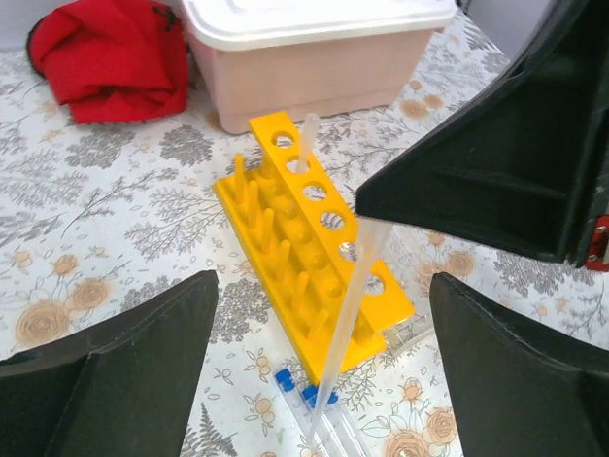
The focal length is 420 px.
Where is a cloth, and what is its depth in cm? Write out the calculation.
Location: (107, 46)
Edges: (30, 60), (186, 51)
Span in pixels = √((186 - 30)² + (60 - 51)²) = 156 px
Actual span ≈ 16.8 cm
Depth = focal length · actual span / span in pixels = 420 · 16.8 / 156 = 45.2 cm
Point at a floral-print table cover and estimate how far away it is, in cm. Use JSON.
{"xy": [73, 219], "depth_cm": 40.4}
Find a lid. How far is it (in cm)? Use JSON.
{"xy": [242, 19], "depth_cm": 37.3}
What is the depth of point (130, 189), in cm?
43.4
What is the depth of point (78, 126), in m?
0.464
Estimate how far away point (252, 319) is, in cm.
38.4
